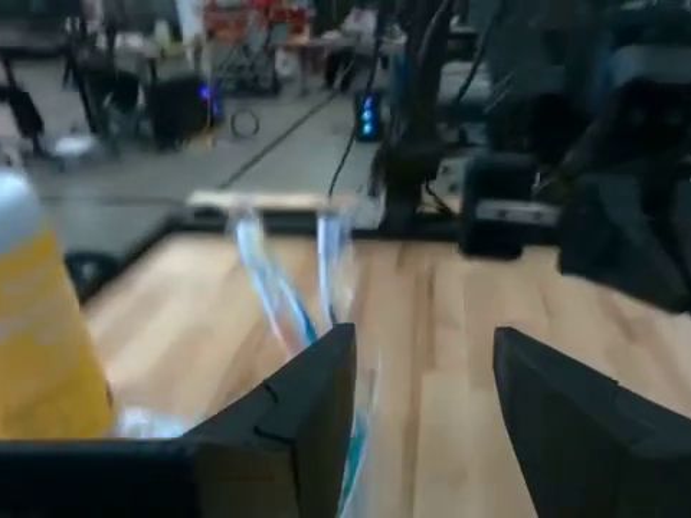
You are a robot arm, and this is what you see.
Prompt: My fingers need to get to the yellow jar. Left or right, up or down, forward or back, by how much each? [centimeters]
Response: 24.9 left, 11.8 down and 15.5 forward

